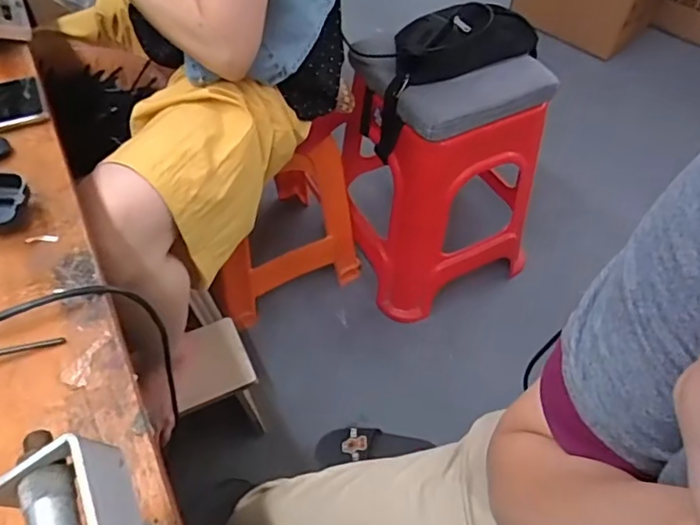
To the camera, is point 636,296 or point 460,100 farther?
point 460,100

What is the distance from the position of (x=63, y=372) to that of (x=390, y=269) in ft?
2.768

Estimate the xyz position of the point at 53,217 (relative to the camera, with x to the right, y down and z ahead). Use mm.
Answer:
(-251, -39, 464)

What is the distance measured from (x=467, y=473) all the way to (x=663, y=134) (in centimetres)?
190.2

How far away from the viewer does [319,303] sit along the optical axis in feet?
4.109

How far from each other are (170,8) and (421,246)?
0.653 meters

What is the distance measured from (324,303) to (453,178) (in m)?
0.427

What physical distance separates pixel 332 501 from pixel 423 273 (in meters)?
0.714

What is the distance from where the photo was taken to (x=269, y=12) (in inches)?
27.15

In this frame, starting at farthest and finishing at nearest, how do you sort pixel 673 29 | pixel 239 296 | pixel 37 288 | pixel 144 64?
pixel 673 29
pixel 239 296
pixel 144 64
pixel 37 288

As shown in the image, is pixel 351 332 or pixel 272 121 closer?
pixel 272 121

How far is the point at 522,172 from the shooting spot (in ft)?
3.574

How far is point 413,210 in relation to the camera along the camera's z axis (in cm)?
105.8

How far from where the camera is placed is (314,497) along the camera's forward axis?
0.506 metres

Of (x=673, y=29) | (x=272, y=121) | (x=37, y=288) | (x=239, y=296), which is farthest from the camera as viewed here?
(x=673, y=29)

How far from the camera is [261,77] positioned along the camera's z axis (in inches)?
29.10

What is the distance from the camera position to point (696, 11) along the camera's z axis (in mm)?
1881

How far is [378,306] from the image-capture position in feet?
4.114

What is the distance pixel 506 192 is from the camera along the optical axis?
52.19 inches

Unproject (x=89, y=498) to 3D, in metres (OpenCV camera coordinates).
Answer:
(-0.116, 0.105, 0.245)

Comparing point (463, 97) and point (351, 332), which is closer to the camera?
point (463, 97)

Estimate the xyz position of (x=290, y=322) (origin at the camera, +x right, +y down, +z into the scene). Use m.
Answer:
(-0.131, 0.134, 1.220)

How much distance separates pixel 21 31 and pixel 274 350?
2.437ft
